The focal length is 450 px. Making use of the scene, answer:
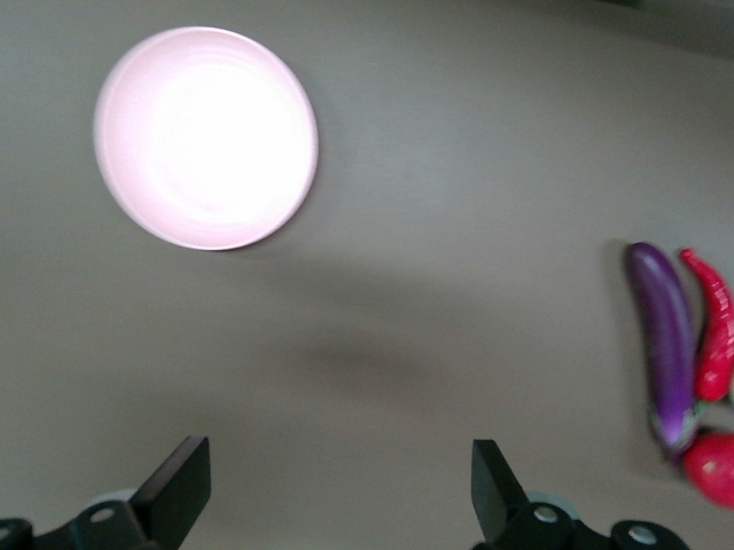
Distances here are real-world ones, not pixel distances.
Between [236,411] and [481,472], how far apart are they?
0.381 metres

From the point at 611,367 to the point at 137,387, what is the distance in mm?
501

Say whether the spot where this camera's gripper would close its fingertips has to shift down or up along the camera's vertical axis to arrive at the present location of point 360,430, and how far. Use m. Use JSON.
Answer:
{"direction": "down", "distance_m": 0.097}

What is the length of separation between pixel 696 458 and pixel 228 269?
1.710 ft

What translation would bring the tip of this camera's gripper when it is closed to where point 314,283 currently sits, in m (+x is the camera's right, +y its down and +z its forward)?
(-0.046, -0.059, 0.286)

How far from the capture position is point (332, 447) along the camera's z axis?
1.547ft

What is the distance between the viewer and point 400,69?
42.2 centimetres

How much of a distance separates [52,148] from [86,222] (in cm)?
7.6

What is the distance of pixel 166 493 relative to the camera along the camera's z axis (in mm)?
119

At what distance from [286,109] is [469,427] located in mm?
372

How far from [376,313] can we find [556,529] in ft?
1.181

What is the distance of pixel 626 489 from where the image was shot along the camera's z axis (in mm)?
489

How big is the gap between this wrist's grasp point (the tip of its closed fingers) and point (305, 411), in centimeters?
31.7

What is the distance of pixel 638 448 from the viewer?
0.483 meters

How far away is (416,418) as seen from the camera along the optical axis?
47.0cm

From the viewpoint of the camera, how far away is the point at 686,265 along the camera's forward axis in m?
0.453

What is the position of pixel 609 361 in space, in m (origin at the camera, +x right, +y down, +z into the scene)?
(0.254, 0.087, 0.469)

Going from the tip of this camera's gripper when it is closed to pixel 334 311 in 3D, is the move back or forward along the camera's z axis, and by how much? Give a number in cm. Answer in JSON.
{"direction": "forward", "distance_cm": 28.9}

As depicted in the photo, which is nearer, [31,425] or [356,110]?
[356,110]

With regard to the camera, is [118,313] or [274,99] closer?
[274,99]

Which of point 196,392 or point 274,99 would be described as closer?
point 274,99

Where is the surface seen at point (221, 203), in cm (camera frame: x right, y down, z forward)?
(-14.5, -7.5, 43.2)

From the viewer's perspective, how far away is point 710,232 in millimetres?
450

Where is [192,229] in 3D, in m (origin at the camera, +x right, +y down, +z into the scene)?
(-0.173, -0.049, 0.431)

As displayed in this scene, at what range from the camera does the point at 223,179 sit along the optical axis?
429mm
